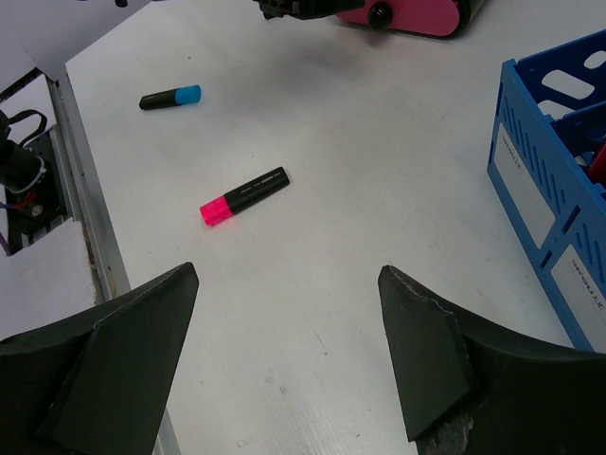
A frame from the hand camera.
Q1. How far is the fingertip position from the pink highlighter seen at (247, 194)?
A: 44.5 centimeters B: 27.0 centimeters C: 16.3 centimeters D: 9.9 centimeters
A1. B: 27.0 centimeters

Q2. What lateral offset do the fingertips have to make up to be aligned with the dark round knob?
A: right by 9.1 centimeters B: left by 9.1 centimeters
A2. A: right by 9.1 centimeters

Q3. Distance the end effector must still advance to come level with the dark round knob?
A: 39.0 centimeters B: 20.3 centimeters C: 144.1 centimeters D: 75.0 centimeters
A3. A: 39.0 centimeters

